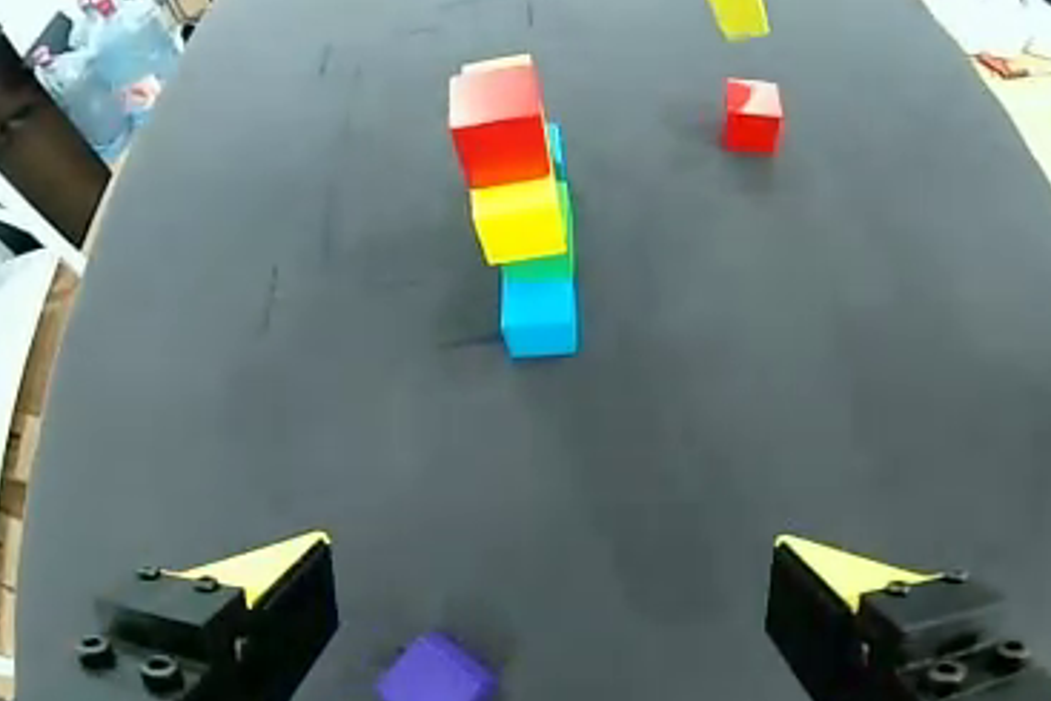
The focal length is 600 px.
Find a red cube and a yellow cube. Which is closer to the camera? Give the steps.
Red cube: at (754, 104), depth ≈ 30.3 cm
Yellow cube: at (516, 218), depth ≈ 21.0 cm
Comparison: 21.0 < 30.3
Closer: yellow cube
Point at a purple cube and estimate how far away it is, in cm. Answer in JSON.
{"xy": [436, 685], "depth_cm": 18.7}
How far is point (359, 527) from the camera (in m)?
0.247
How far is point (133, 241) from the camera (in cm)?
35.2
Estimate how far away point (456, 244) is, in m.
0.314
